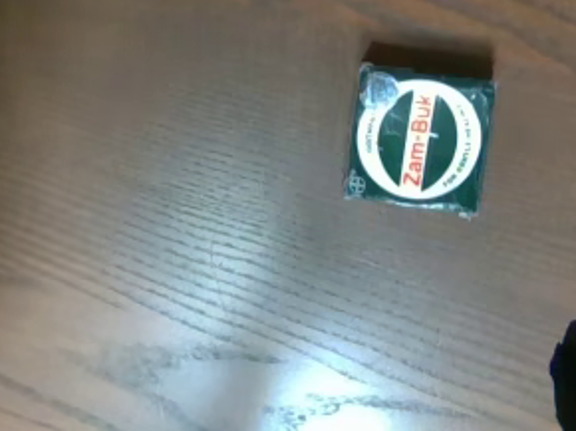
Would you say the small green Zam-Buk box at (424, 112) is narrower than 2.4 cm?
Answer: no
Would the small green Zam-Buk box at (424, 112) need to be nudged right or left to be horizontally centred in the image?
Answer: left
